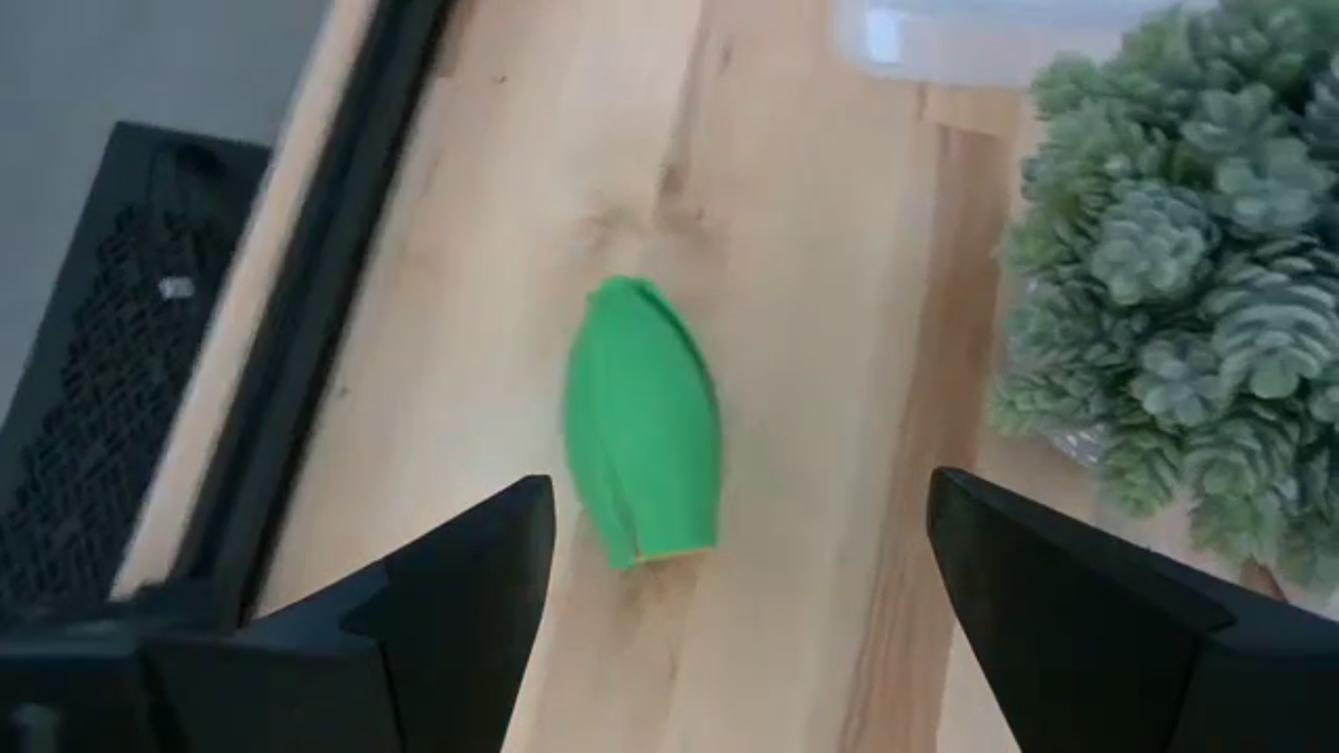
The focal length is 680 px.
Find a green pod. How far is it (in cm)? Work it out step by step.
Pixel: (639, 400)
Edge pixels: (605, 282), (673, 556)
Size in pixels = √((673 − 605)² + (556 − 282)²) = 282 px
Actual size ≈ 8.8 cm
Distance from the camera = focal length × actual size / size in pixels = 680 × 8.8 / 282 = 21.2 cm
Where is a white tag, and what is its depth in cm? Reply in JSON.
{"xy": [881, 34], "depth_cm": 27.3}
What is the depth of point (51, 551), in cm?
49.6
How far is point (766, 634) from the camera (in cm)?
22.4
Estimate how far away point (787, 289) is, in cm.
24.9
